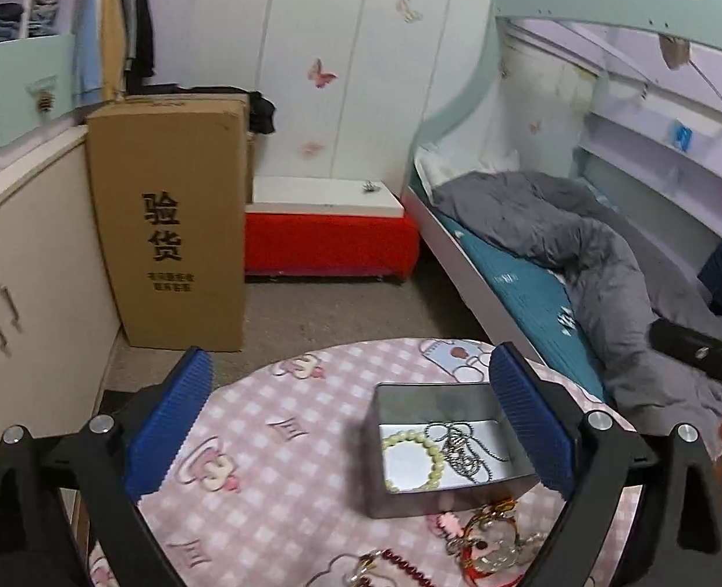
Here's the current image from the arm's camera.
* **distance camera to point (283, 61):** 1.25 m
* **depth reading for point (298, 133):** 1.47 m
* **viewer distance to point (372, 125):** 1.52 m
